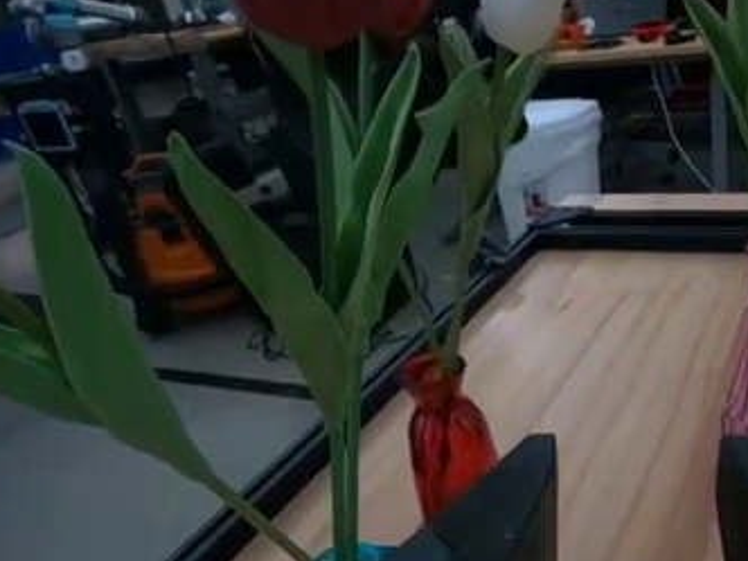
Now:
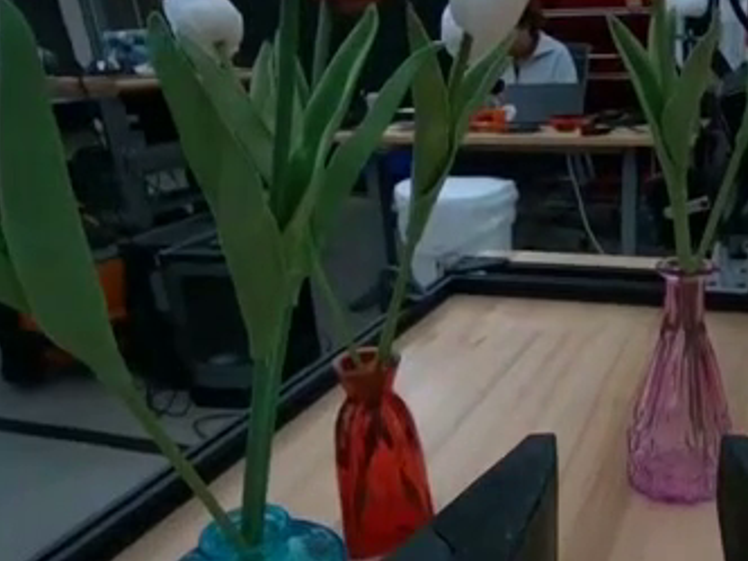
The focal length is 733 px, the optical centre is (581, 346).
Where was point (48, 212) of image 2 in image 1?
[102, 334]
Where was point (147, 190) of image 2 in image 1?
[244, 137]
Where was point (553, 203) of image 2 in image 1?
[639, 116]
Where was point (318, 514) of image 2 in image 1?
[417, 507]
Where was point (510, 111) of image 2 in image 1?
[588, 25]
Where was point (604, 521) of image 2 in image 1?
[699, 511]
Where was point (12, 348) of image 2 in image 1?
[142, 302]
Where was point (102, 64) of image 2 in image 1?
[189, 15]
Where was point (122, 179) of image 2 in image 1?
[219, 129]
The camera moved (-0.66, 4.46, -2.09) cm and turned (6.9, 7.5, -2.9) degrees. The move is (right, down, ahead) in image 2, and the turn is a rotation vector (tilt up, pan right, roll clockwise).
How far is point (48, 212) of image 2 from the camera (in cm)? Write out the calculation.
Match in image 1: (102, 334)
Lens distortion: too large to triangulate
Depth ≈ 18.2 cm
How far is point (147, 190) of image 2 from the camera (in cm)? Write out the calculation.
Match in image 1: (244, 137)
Lens distortion: small
Corrected for the turn = (244, 137) rotated by (-6.9, -7.5, 2.9) degrees = (141, 199)
Parallax in y = 199 - 190 = 9 px, too small to triangulate
Depth ≈ 325.0 cm
